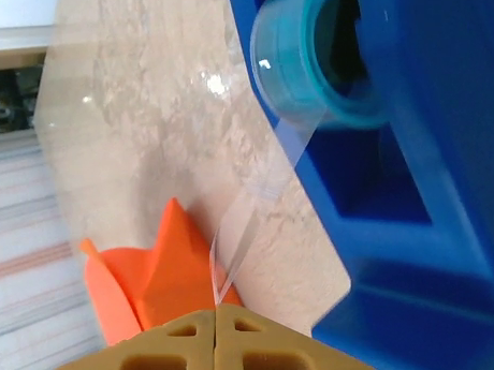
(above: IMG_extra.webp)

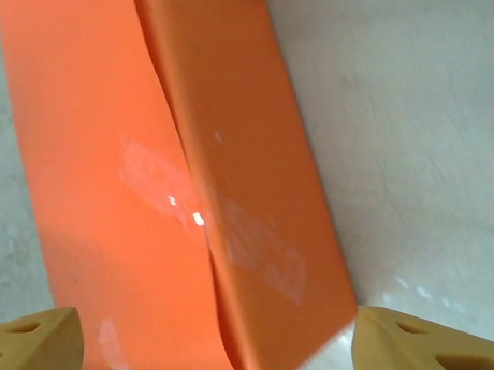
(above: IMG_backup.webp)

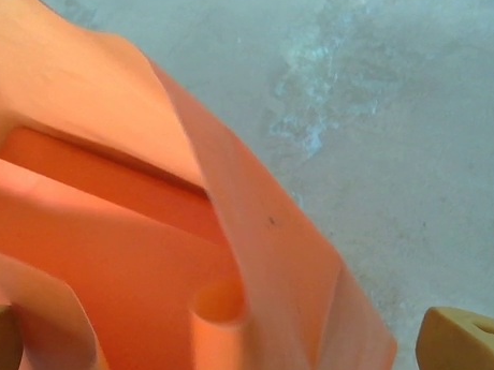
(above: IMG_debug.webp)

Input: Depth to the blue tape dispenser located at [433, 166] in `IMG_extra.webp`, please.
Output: Measured from the camera, the blue tape dispenser located at [433, 166] in `IMG_extra.webp` is 0.094 meters away.
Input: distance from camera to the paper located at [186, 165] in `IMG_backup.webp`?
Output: From where the picture was taken, the paper located at [186, 165] in `IMG_backup.webp` is about 0.141 meters away.
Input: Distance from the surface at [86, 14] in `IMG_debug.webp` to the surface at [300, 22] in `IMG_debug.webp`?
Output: Between the surface at [300, 22] in `IMG_debug.webp` and the surface at [86, 14] in `IMG_debug.webp`, the distance is 0.271 meters.
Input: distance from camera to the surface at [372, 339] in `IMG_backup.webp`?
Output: The camera sees the surface at [372, 339] in `IMG_backup.webp` at a depth of 0.086 meters.
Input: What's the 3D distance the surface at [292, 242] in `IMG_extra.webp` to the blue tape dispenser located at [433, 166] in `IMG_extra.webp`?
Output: The distance of the surface at [292, 242] in `IMG_extra.webp` from the blue tape dispenser located at [433, 166] in `IMG_extra.webp` is about 0.151 meters.
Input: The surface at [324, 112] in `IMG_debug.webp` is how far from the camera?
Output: The surface at [324, 112] in `IMG_debug.webp` lies at roughly 0.288 meters from the camera.
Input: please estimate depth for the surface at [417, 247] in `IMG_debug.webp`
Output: The camera is separated from the surface at [417, 247] in `IMG_debug.webp` by 0.233 meters.
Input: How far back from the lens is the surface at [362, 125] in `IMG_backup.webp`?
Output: The surface at [362, 125] in `IMG_backup.webp` is at a depth of 0.178 meters.
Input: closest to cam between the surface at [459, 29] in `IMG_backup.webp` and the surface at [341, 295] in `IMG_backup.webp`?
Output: Of the surface at [459, 29] in `IMG_backup.webp` and the surface at [341, 295] in `IMG_backup.webp`, nearest the camera position is the surface at [459, 29] in `IMG_backup.webp`.
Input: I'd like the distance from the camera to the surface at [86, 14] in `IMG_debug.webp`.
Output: Along the camera's viewing axis, the surface at [86, 14] in `IMG_debug.webp` is 0.463 meters out.
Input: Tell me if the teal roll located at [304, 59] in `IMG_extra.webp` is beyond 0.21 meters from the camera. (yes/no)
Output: no
